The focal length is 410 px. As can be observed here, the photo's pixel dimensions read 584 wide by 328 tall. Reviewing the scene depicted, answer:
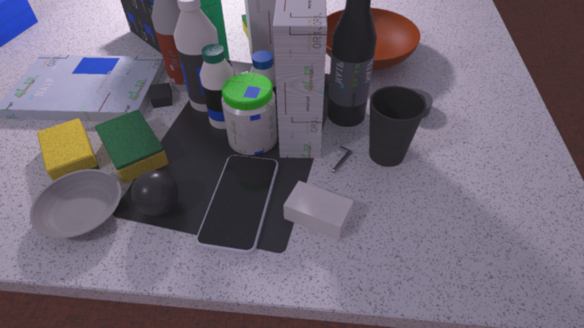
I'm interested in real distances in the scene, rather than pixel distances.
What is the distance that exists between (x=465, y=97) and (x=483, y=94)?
0.035 metres

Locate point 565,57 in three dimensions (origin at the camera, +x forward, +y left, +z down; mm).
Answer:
(1880, -1262, -492)

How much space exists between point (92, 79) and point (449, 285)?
635 mm

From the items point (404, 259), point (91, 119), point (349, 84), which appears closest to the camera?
point (404, 259)

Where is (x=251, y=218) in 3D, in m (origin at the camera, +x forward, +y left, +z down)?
(0.507, 0.051, 0.068)

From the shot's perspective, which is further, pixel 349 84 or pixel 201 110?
pixel 201 110

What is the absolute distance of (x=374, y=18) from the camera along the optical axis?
79.7 cm

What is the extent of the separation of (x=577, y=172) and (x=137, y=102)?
2.150 ft

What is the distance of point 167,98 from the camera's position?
26.05 inches

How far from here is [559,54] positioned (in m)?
1.895

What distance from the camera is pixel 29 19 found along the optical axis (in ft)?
2.792

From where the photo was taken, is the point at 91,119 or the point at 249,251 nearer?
the point at 249,251

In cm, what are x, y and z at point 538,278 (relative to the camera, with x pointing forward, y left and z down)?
(45.6, -27.6, 12.9)

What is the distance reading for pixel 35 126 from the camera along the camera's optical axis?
2.111 feet

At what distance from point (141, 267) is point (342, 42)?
1.225 feet

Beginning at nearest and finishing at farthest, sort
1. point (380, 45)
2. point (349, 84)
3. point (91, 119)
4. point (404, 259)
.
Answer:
point (404, 259), point (349, 84), point (91, 119), point (380, 45)

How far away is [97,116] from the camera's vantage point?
641 millimetres

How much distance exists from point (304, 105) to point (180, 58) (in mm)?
214

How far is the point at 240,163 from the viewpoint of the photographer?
571mm

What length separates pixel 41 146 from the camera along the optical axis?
568mm

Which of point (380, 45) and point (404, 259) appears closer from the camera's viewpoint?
point (404, 259)

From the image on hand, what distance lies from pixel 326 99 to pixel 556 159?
349 millimetres

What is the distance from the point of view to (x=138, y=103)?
64.9 centimetres
